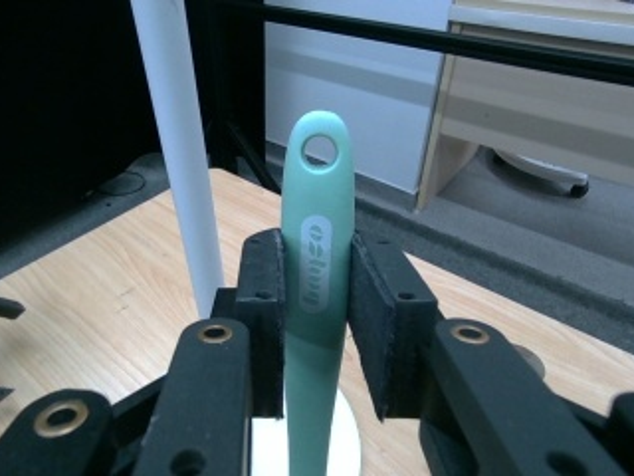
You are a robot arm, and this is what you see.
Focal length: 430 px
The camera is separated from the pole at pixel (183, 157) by 17 cm.
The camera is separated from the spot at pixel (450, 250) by 155 cm.
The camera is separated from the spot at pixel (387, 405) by 8 cm.
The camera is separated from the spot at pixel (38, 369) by 42 cm.
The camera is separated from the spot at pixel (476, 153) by 204 cm.
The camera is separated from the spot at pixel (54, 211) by 145 cm.
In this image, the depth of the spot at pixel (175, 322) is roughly 48 cm.
